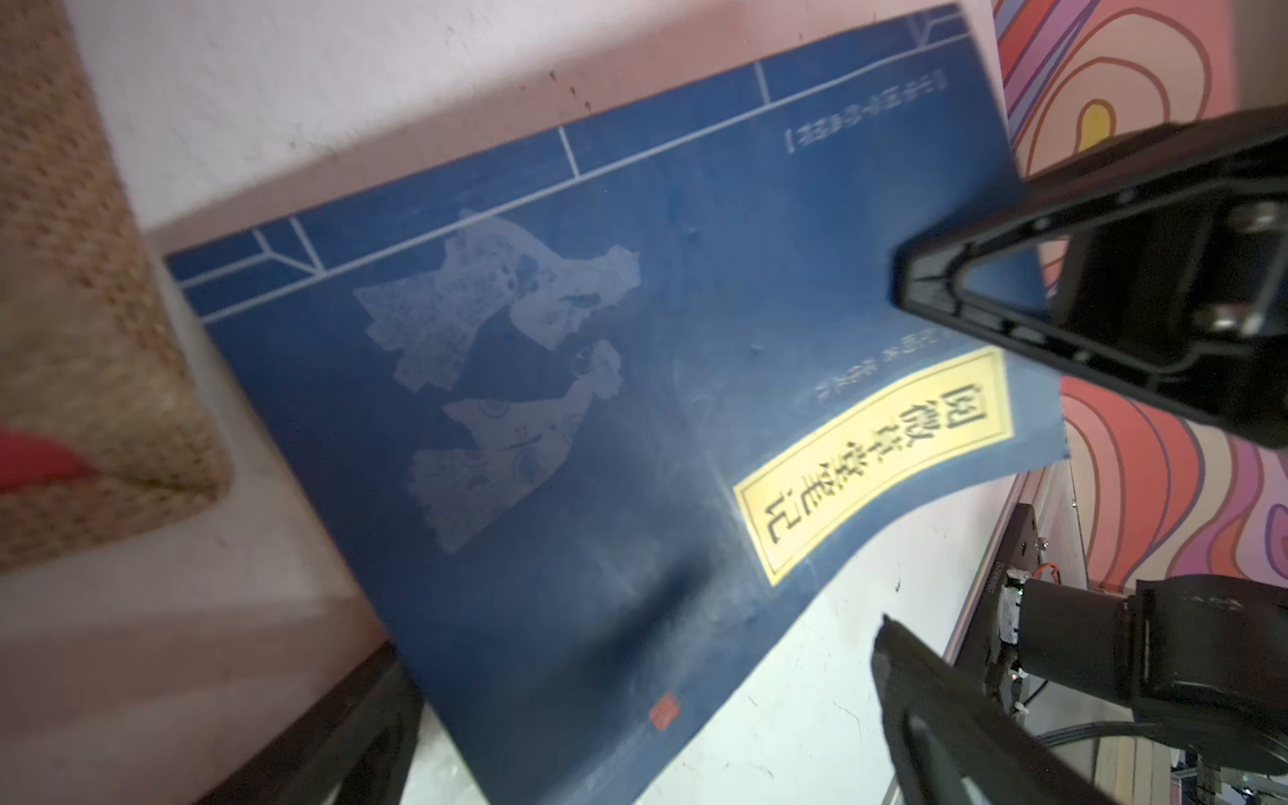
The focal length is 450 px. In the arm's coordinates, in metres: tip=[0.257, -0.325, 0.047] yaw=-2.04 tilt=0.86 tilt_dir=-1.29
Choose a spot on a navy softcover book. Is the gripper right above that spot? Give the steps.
Navy softcover book: pixel (597, 390)
Where the gripper would land: (618, 634)
Error right in the picture ≈ -0.008 m
Error up in the picture ≈ 0.052 m
Picture right, in the arm's axes = (cos(yaw), sin(yaw)) = (cos(-2.04), sin(-2.04)) = (-0.452, -0.892)
Picture up, in the arm's axes = (-sin(yaw), cos(yaw)) = (0.892, -0.452)
Move = error right × picture right + error up × picture up = -0.008 × (-0.452, -0.892) + 0.052 × (0.892, -0.452) = (0.050, -0.016) m
Goal = tip + move = (0.257, -0.325) + (0.050, -0.016) = (0.307, -0.341) m
Distance to move = √(0.050² + (-0.016)²) = 0.052 m
Lined up (within 0.02 m)? 0.052 ≥ 0.02, so no
